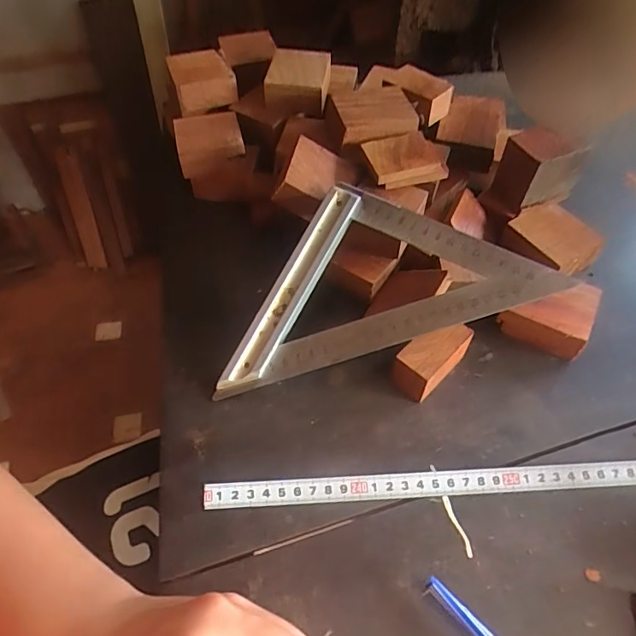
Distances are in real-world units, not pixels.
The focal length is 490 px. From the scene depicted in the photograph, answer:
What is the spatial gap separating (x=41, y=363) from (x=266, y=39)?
1.233 m

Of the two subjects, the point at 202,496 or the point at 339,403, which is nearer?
the point at 202,496

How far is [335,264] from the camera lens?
0.393 meters

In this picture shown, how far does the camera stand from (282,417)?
1.150 feet

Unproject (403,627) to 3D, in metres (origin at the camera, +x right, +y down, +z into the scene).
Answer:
(0.048, 0.174, 0.278)

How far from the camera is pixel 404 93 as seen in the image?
44.1 centimetres

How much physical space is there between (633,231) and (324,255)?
0.298m

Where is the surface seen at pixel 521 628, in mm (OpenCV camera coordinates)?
(113, 174, 276)

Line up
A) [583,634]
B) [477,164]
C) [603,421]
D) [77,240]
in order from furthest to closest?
[77,240], [477,164], [603,421], [583,634]

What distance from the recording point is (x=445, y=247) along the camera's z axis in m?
0.362

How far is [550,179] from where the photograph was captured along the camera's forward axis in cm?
40.6

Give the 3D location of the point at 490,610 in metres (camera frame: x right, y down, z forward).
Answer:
(0.098, 0.167, 0.281)

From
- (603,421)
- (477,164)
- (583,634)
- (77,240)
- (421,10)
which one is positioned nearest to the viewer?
(583,634)

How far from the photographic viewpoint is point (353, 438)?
338mm

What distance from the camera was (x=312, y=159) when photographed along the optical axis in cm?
40.1

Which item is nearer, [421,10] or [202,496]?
[202,496]

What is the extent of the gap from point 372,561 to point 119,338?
1.300 m

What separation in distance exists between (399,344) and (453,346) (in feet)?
0.121

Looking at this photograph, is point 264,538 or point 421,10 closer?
point 264,538

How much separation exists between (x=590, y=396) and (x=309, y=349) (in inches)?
8.09

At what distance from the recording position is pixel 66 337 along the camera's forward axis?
1.429 m

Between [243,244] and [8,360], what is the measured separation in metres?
0.738

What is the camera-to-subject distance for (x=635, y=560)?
29.6 cm
